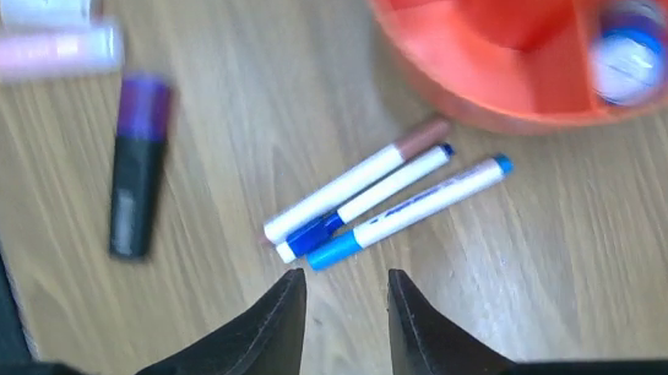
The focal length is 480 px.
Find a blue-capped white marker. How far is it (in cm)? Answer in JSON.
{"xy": [493, 170], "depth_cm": 25.7}
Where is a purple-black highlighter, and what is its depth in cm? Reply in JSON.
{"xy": [145, 101], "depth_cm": 26.5}
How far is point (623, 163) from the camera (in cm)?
26.3
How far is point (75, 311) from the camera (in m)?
0.294
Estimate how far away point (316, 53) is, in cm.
27.1
